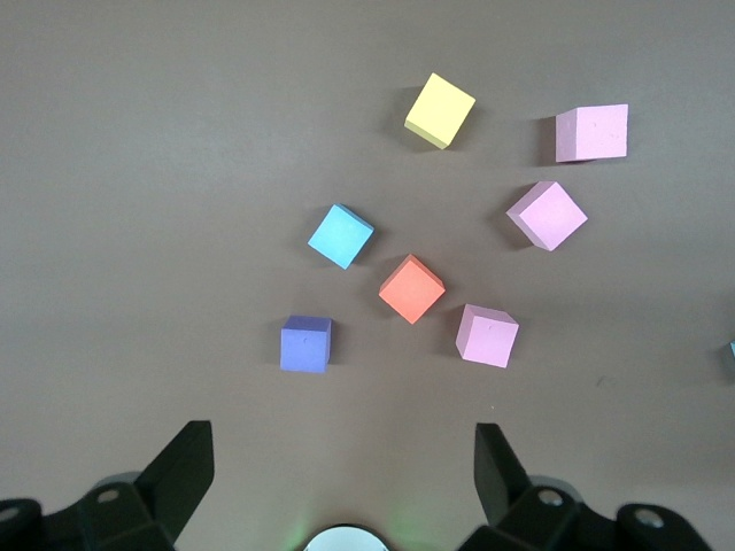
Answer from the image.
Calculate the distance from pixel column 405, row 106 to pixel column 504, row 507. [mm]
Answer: 548 mm
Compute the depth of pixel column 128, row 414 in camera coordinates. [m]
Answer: 0.686 m
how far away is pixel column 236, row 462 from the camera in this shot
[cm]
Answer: 69.9 cm
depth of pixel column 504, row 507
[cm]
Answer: 11.7 cm
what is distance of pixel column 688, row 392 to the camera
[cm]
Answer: 65.4 cm
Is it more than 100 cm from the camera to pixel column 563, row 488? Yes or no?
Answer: No
